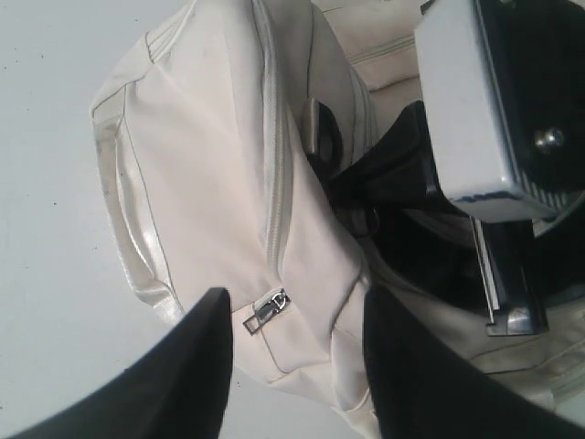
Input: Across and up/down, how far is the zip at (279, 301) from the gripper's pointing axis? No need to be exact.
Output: Left by 1cm, then down by 10cm.
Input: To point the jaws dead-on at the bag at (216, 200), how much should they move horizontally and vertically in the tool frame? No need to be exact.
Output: Left by 5cm, then down by 4cm.
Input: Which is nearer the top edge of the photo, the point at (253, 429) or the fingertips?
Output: The fingertips.
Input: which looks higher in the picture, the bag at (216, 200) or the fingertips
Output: The bag at (216, 200).
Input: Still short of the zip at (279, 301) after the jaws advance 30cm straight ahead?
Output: No.
